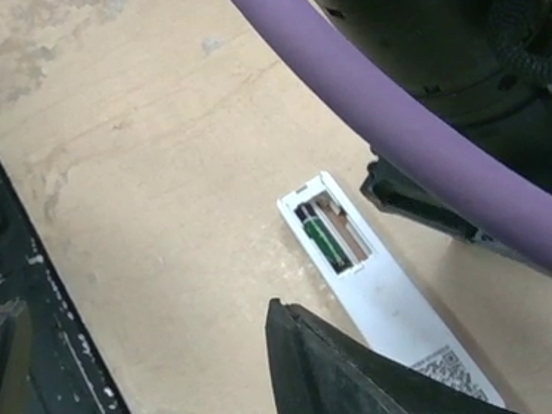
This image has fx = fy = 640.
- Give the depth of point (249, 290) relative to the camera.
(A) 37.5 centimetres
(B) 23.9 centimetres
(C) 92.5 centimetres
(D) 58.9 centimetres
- A
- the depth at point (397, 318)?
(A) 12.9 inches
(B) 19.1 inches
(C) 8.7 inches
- A
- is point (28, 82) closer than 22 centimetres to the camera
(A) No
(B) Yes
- A
